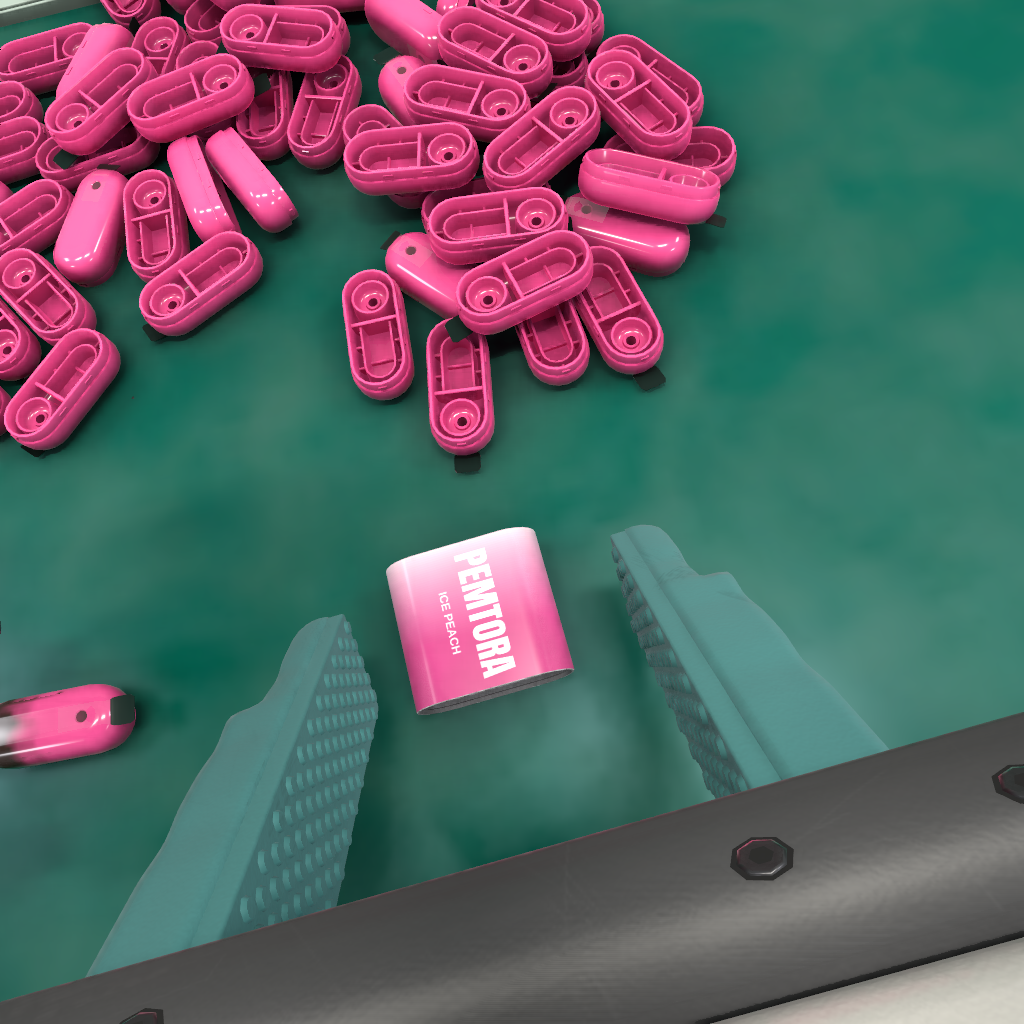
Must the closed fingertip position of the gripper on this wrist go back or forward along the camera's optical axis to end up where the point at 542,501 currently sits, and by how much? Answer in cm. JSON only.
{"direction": "forward", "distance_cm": 5.1}

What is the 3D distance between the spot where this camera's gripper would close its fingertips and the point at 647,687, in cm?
5.5

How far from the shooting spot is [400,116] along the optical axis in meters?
0.274

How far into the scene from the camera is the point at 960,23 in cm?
26.9

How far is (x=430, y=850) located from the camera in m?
0.210

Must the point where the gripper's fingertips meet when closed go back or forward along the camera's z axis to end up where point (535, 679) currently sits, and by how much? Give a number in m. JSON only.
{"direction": "forward", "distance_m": 0.036}

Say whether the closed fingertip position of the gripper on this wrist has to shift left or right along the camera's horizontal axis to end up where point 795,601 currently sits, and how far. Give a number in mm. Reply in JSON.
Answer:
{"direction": "right", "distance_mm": 78}

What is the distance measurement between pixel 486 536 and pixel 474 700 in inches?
1.70

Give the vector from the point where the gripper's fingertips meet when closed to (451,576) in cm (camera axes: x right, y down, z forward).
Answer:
(-1.1, -0.8, 2.9)

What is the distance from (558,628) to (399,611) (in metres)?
0.041

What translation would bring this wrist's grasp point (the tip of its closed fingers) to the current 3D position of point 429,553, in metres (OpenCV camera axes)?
(-0.017, -0.014, 0.032)

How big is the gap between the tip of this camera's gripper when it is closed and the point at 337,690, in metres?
0.039

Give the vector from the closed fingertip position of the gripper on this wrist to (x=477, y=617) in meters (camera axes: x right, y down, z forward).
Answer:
(-0.004, 0.002, 0.025)

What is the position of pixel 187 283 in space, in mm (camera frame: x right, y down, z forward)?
(-101, -71, 261)

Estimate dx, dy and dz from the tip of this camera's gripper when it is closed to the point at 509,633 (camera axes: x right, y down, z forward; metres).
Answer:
(0.004, 0.006, 0.023)

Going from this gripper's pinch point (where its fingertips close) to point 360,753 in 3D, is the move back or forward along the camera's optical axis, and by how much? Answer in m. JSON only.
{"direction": "back", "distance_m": 0.023}

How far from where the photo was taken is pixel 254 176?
0.857 ft

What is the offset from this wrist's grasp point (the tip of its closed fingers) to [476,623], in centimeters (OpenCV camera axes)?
(-0.4, 0.3, 2.4)

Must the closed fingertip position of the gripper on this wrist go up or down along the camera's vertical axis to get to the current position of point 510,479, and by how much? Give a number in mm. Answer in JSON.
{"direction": "up", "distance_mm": 33}

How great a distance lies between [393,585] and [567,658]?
0.048 m
